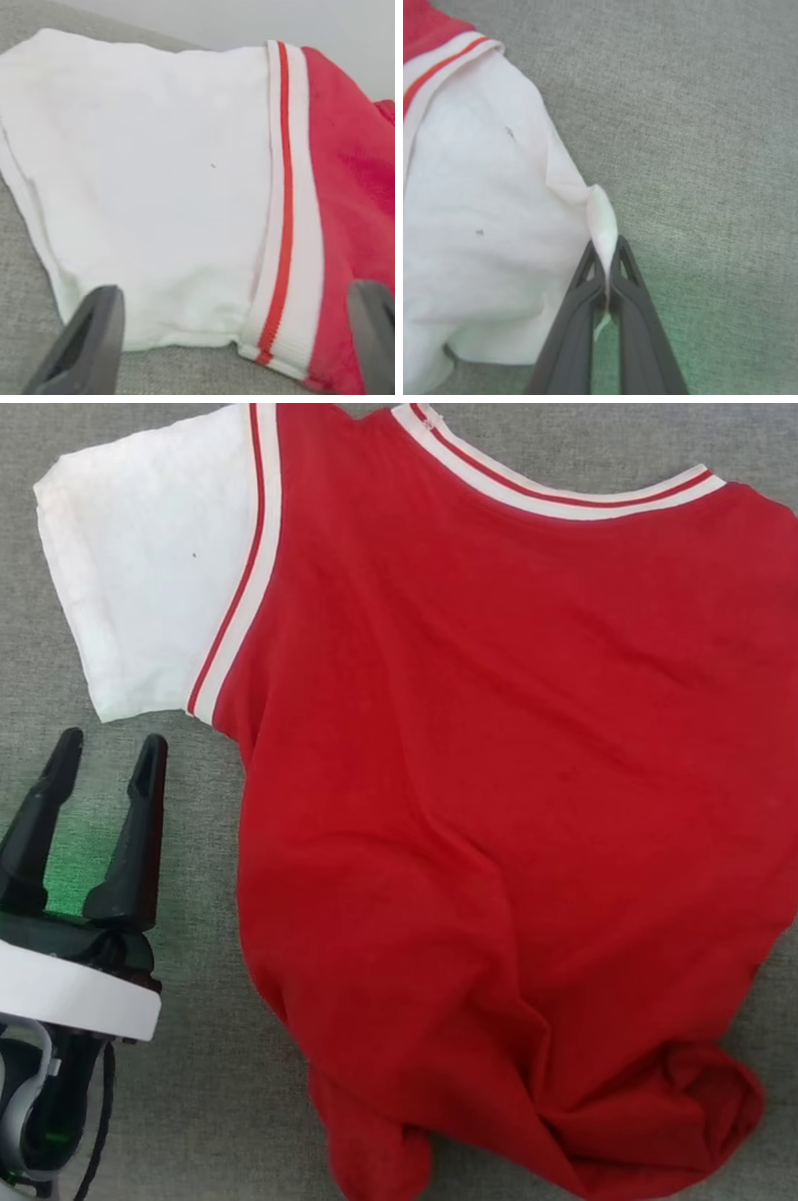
From where the picture was taken, pixel column 106, row 227 is about 16.8 cm away.
Pixel column 349, row 172 appears at a camera distance of 21.7 cm.
Of pixel column 302, row 338 and pixel column 249, row 69, the lower depth value goes to pixel column 302, row 338.
From the viewpoint of this photo, pixel column 137, row 88 is 22.4 cm away.
Pixel column 13, row 100 lies at roughly 20.5 cm from the camera.
The camera sees pixel column 77, row 97 at a depth of 21.1 cm.
The estimated distance from pixel column 349, row 172 to pixel column 302, row 338 is 8.8 cm.
